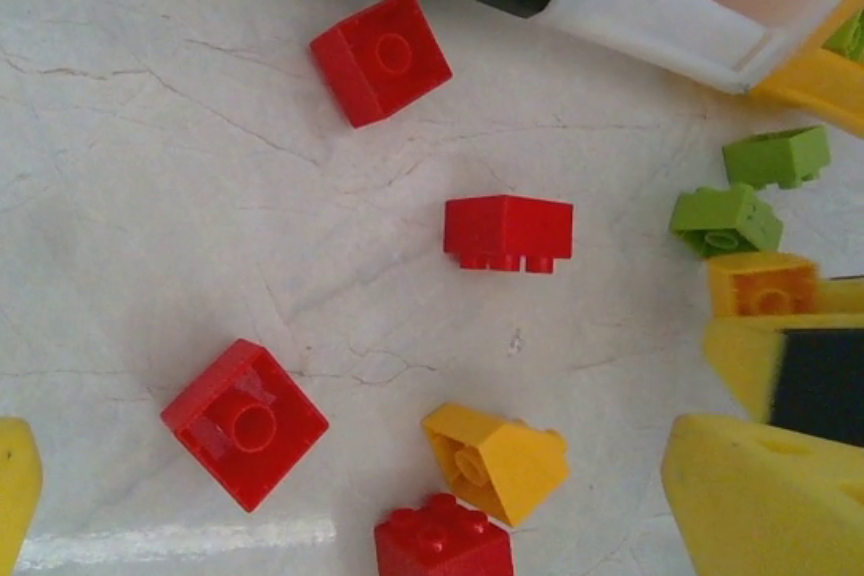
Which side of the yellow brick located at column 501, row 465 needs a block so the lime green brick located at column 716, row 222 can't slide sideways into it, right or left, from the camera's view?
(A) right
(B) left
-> A
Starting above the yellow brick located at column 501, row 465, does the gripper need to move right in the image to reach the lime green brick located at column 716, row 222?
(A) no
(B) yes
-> B
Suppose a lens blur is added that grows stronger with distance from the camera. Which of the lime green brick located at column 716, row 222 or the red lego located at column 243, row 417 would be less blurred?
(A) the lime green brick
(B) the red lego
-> B
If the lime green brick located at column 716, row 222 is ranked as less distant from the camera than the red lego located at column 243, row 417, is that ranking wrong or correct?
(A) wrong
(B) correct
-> A
